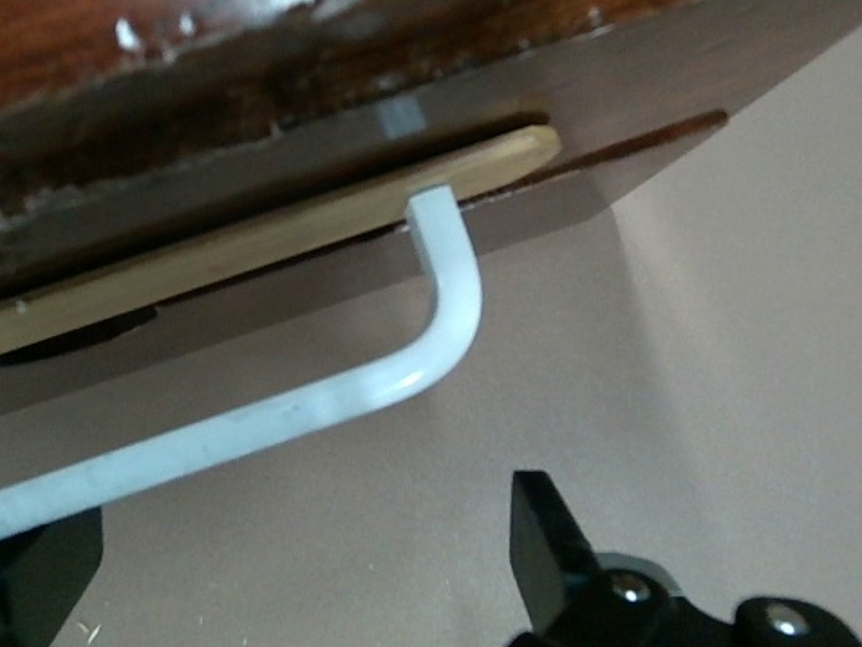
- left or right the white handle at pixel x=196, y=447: left
